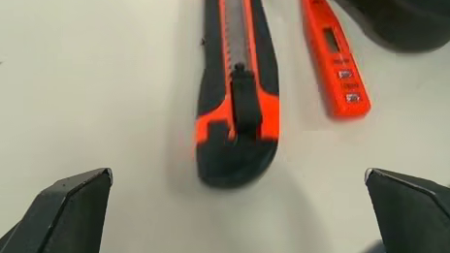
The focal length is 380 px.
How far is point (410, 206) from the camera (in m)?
0.084
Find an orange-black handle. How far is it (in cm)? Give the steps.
Pixel: (348, 101)
Edges: (309, 47), (345, 37)
Span in pixels = sqrt((345 - 309)^2 + (47 - 37)^2) = 37 px
True span: about 1.8 cm
Depth = focal length * true span / span in pixels = 380 * 1.8 / 37 = 18.5 cm
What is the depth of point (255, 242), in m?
0.160
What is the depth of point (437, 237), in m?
0.073
